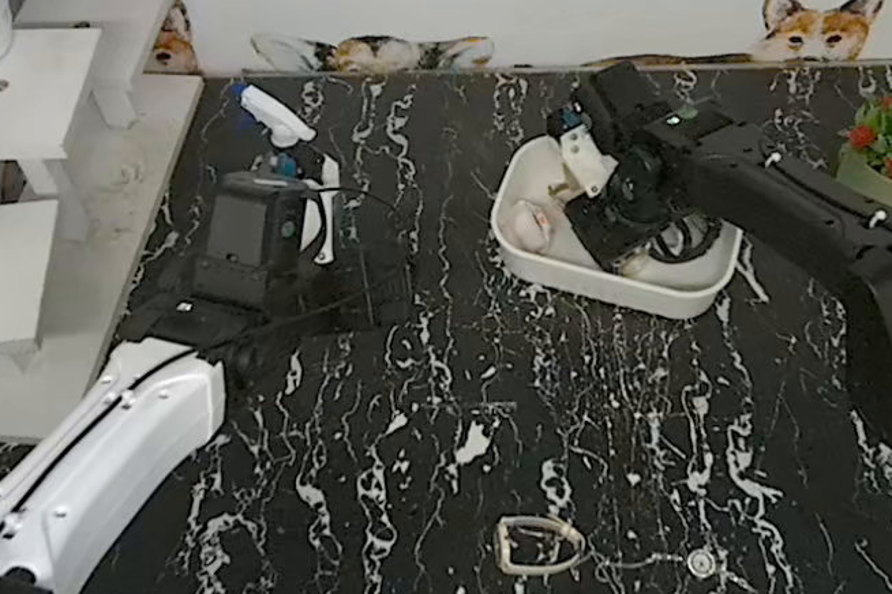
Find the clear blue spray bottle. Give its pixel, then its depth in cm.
(257, 106), 96.9 cm
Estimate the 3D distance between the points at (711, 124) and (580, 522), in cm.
37.1
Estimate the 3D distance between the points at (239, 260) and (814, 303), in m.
0.624
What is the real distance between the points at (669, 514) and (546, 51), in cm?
58.8
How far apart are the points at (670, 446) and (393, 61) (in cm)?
59.8
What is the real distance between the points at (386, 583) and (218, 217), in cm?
38.4
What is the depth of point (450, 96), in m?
1.230
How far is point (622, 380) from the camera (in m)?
0.981
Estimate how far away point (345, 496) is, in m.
0.908
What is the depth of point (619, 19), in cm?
123.4
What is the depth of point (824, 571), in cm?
86.1
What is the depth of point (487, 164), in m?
1.155
